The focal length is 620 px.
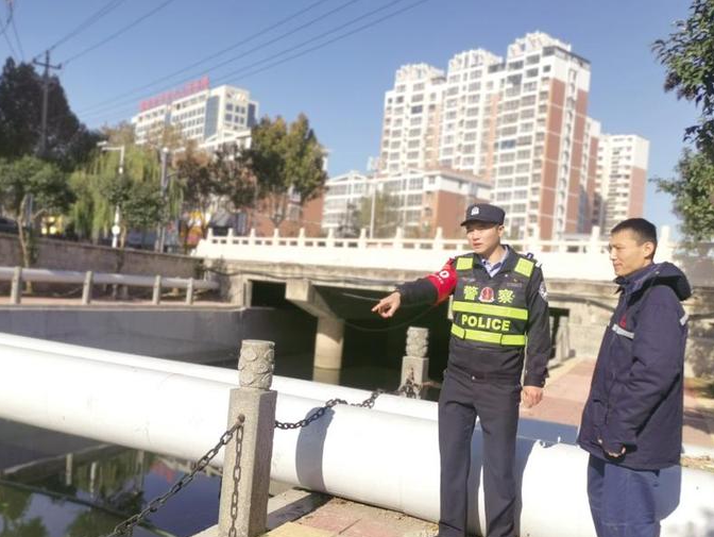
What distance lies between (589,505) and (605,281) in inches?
535

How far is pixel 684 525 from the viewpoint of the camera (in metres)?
3.33

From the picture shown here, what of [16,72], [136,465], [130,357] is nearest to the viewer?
[130,357]

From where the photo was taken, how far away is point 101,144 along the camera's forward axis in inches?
1270

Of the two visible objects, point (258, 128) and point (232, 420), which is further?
point (258, 128)

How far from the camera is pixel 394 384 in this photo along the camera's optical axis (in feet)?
68.2

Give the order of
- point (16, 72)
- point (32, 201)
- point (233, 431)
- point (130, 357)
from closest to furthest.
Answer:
point (233, 431)
point (130, 357)
point (32, 201)
point (16, 72)

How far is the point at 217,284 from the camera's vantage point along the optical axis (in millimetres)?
23997

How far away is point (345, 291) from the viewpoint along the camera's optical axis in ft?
75.6

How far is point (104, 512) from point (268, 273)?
16.3 meters

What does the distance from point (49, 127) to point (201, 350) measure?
2010cm

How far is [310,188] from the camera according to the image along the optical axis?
36364 millimetres

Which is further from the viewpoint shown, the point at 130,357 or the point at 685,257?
the point at 685,257

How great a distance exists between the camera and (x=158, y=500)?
339 cm

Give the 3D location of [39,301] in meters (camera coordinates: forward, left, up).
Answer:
(15.71, 8.20, -0.85)

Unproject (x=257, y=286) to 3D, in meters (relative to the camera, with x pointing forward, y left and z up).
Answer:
(24.97, 4.03, -0.73)

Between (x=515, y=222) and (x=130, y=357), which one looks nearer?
(x=130, y=357)

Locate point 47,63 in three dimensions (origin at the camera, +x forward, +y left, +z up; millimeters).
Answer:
(30990, 15782, 10452)

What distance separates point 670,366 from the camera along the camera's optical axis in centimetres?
261

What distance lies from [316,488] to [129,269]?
20.6 metres

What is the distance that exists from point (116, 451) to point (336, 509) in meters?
6.47

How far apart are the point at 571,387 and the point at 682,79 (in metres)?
6.55

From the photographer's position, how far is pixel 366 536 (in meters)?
3.72
